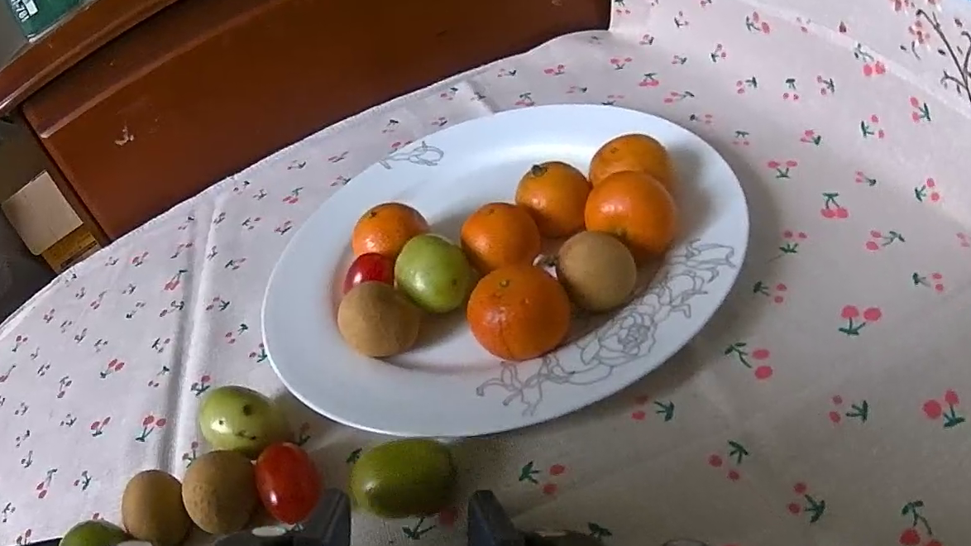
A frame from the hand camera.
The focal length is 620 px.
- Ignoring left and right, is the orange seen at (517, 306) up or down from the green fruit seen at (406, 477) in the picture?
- Up.
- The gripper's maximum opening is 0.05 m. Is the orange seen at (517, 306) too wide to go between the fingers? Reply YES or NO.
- NO.
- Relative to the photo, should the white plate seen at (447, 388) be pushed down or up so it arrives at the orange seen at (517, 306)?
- Up.
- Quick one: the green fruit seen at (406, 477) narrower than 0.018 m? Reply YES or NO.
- NO.
